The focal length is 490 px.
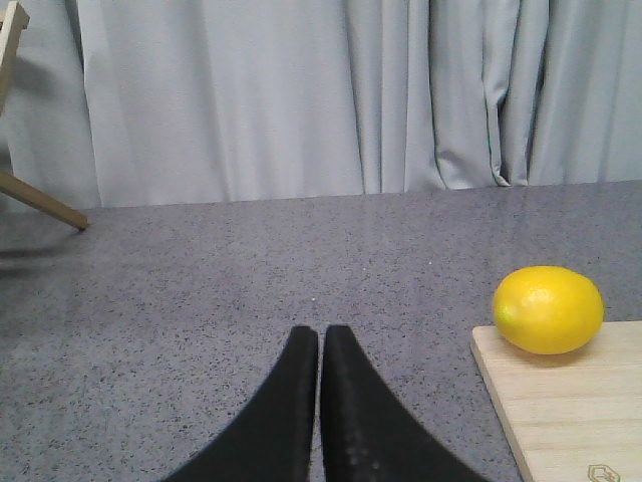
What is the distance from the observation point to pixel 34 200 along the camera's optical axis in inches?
21.59

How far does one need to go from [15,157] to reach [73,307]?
291mm

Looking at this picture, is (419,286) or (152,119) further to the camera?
(152,119)

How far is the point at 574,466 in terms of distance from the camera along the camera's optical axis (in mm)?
295

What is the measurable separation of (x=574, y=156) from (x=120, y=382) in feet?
2.124

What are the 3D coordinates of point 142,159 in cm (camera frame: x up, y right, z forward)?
(8.5, -24.6, 68.4)

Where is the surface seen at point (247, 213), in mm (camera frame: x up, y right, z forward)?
(10, -102, 676)

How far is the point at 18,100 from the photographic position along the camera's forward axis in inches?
25.04

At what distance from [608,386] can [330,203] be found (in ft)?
1.362

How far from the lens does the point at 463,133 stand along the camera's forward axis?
67.0cm

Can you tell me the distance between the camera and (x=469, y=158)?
2.266 feet

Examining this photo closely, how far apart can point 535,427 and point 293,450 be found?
1.016 ft

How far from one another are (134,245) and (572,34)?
0.596 metres

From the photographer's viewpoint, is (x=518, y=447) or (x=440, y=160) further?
(x=440, y=160)

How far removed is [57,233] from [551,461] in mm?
608

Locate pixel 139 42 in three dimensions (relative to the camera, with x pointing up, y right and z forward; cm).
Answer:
(22.1, -22.5, 61.9)

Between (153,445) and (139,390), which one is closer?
(153,445)

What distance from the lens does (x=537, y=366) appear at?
0.369m

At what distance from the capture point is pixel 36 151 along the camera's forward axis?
672 millimetres

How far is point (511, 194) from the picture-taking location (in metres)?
0.688

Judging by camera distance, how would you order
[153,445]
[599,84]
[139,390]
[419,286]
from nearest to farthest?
[153,445] < [139,390] < [419,286] < [599,84]

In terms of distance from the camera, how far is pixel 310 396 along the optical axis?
0.086 metres

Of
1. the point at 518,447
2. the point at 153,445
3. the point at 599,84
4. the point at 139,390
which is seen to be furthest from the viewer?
the point at 599,84
